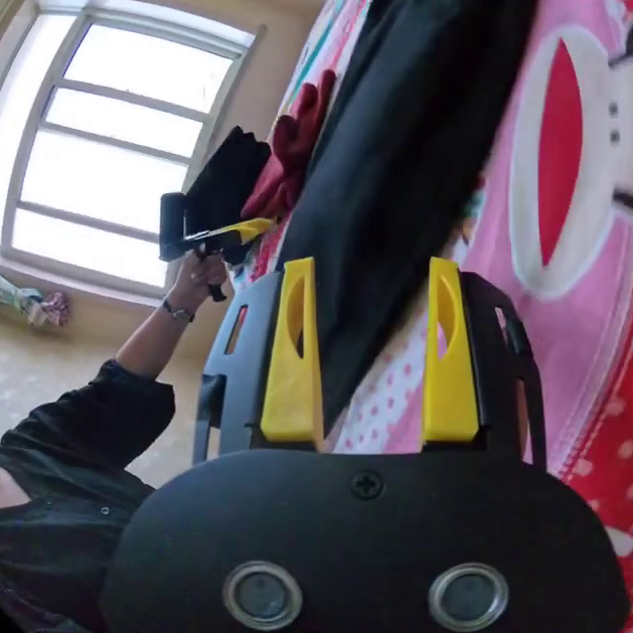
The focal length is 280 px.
Q1. Tell me how far it is between point 463,240 and point 279,459. (in m)
A1. 0.168 m.

Q2. Taking 0.04 m as the threshold, is point 611,261 beyond it from the camera? True or false?
A2. True.

Q3. Pick the farther one: point 279,459 or point 192,208.
A3. Point 192,208.

Q4. From this vantage point, how far off is point 141,224 (m)?
A4. 1.462 m.

Q5. I'd like the distance from the camera to point 493,128. (in m)
A5. 0.136 m.

